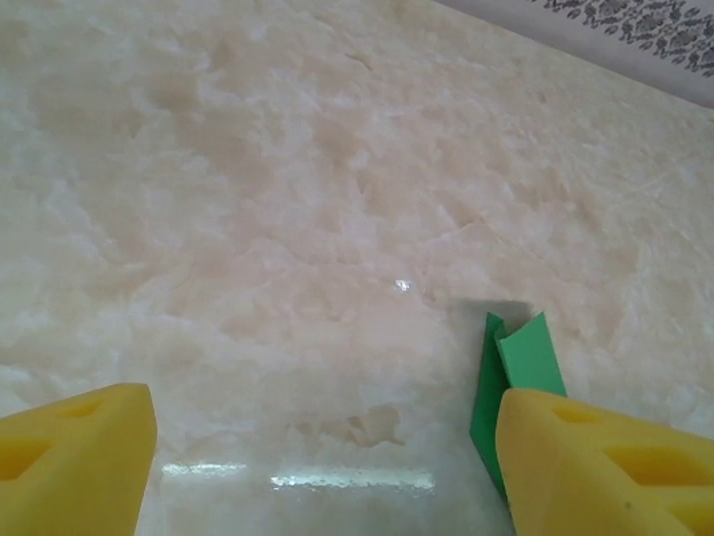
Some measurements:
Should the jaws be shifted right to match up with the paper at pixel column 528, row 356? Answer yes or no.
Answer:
yes
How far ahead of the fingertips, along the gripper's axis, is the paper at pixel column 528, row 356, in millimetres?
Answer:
253 mm
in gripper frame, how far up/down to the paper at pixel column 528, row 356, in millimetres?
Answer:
down by 203 mm
